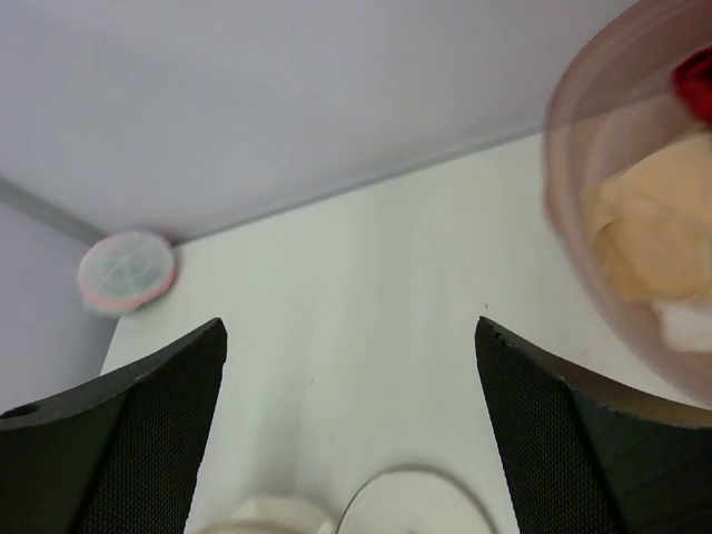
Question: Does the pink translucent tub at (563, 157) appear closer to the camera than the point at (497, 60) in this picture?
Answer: yes

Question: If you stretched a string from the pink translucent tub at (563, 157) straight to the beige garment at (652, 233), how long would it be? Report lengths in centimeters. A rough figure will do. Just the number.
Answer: 10

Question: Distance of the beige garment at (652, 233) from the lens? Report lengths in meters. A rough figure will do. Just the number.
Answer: 0.36

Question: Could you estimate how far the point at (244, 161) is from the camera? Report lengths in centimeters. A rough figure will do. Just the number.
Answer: 66

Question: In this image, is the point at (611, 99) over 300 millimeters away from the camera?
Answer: yes

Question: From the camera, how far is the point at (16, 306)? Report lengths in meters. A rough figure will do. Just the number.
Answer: 0.77

